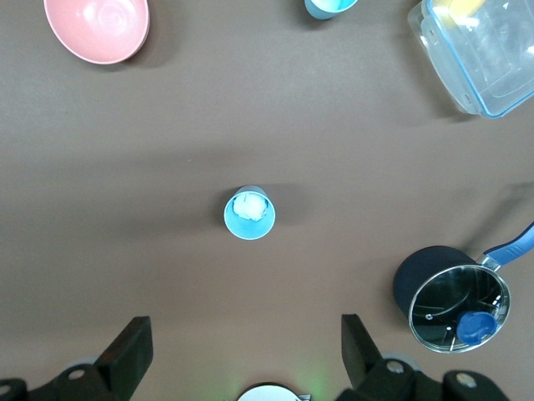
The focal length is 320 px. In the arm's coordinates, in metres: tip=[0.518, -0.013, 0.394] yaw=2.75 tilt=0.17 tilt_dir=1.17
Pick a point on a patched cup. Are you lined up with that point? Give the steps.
Patched cup: pixel (249, 214)
Where the gripper would land: (260, 171)
Error right in the picture ≈ -0.018 m
Error up in the picture ≈ -0.067 m
Picture right, in the arm's axes = (cos(yaw), sin(yaw)) = (cos(2.75), sin(2.75)) = (-0.924, 0.382)
Picture up, in the arm's axes = (-sin(yaw), cos(yaw)) = (-0.382, -0.924)
Move = error right × picture right + error up × picture up = -0.018 × (-0.924, 0.382) + (-0.067) × (-0.382, -0.924) = (0.042, 0.055) m
Goal = tip + move = (0.518, -0.013) + (0.042, 0.055) = (0.560, 0.042) m
Distance to move = √(0.042² + 0.055²) = 0.069 m
Lined up (within 0.02 m)? 0.069 ≥ 0.02, so no
